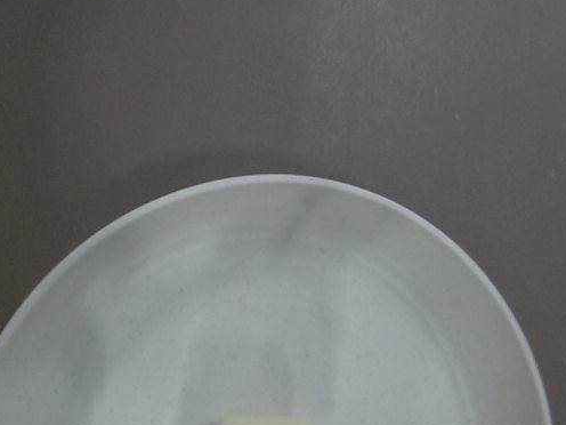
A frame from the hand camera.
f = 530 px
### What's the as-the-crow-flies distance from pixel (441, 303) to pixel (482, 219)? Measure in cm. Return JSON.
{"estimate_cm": 4.8}

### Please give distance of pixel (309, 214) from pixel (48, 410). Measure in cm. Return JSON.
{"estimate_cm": 10.8}

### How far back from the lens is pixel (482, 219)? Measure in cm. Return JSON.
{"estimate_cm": 23.2}

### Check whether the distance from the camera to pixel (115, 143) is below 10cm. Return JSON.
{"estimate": false}

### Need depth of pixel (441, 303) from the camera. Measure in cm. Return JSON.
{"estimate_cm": 20.5}

